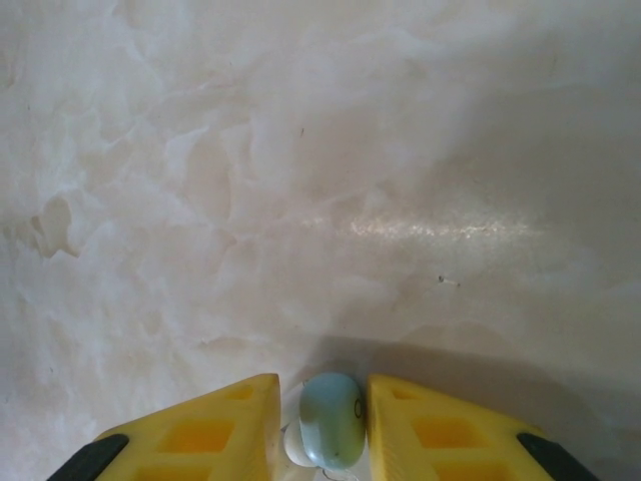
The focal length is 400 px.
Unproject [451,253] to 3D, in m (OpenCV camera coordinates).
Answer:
(0.027, 0.002, 0.081)

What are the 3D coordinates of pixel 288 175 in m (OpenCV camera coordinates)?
(-0.008, -0.018, 0.102)

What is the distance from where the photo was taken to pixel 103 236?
0.154m

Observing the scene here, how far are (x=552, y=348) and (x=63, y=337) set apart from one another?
197mm

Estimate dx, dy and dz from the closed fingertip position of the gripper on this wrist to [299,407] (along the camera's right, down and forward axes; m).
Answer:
(-0.006, 0.004, 0.002)

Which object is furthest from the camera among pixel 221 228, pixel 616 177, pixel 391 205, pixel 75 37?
pixel 75 37

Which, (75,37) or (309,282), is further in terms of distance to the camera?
(75,37)

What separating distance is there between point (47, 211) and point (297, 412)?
0.505 ft

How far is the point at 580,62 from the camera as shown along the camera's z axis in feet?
0.218

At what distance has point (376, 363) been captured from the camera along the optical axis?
0.093m

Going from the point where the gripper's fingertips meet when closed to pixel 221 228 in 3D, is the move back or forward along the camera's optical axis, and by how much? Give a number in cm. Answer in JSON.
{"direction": "forward", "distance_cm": 2.4}

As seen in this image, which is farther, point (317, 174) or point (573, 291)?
point (317, 174)

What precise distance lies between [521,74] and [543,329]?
4.7cm

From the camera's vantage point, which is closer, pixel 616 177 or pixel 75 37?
pixel 616 177

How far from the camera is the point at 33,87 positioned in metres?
0.176

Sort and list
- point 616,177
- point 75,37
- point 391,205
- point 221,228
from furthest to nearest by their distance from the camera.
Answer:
point 75,37, point 221,228, point 391,205, point 616,177

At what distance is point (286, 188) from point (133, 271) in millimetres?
77

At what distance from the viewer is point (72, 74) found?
6.17 inches

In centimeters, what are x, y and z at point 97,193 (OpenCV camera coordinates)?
(-8.8, -2.0, 15.4)

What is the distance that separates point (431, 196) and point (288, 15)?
2.31 inches

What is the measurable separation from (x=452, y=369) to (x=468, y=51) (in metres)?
0.064

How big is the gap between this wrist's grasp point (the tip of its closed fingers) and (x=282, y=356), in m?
0.020

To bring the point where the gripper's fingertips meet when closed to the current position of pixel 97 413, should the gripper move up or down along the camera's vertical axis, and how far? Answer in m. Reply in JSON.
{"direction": "down", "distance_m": 0.038}

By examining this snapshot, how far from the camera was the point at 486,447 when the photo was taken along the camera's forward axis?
0.201ft

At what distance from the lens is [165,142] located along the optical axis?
128 millimetres

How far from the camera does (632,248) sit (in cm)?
6.5

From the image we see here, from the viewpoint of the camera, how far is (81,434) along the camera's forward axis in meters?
0.180
